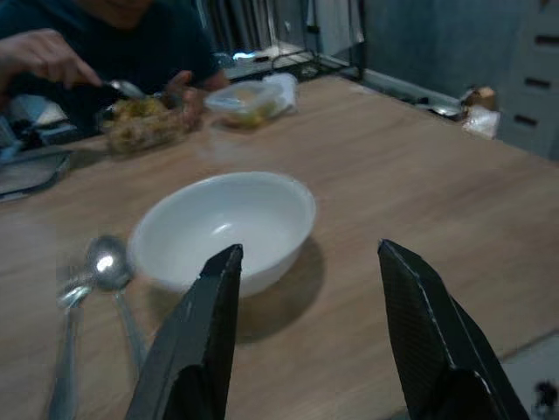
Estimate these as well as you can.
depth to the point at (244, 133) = 60.2 centimeters.
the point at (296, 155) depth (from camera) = 49.6 centimeters.
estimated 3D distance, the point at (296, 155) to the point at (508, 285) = 31.1 centimeters.
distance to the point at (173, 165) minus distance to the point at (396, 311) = 45.1 centimeters.
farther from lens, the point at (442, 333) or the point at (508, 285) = The point at (508, 285).
